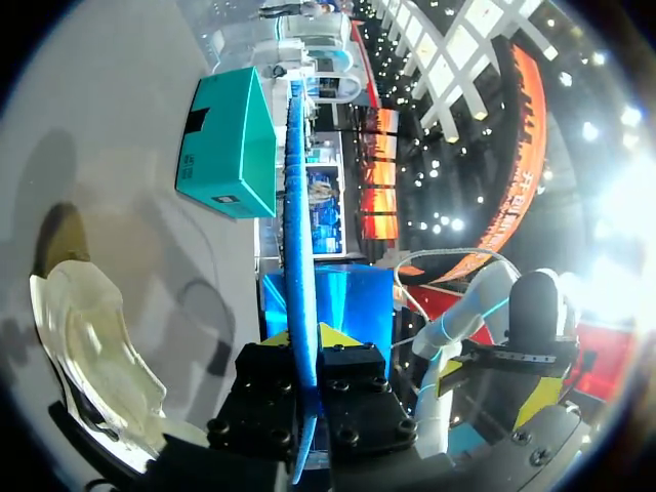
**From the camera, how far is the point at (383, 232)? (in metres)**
6.912 metres

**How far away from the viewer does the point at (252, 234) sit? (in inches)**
36.5 inches

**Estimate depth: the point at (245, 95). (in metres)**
0.346 metres

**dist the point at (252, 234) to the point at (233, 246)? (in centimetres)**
25.3 centimetres

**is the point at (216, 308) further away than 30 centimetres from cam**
Yes

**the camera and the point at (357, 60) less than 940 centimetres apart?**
Yes

